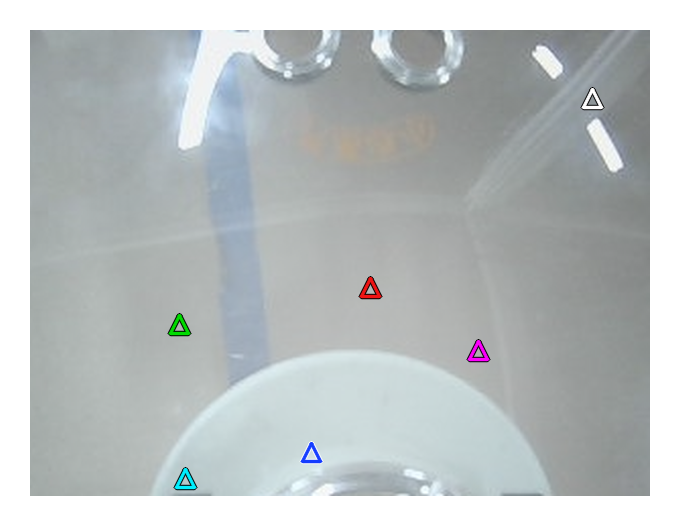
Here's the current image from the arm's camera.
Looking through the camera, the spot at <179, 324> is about 0.226 m away.
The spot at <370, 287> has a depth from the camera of 0.229 m.
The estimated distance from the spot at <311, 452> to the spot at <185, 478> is 0.022 m.
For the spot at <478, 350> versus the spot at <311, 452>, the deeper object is the spot at <478, 350>.
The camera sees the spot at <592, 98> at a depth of 0.221 m.
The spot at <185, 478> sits 0.151 m from the camera.
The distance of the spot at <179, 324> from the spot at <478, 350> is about 0.072 m.
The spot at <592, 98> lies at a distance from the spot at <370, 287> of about 0.066 m.
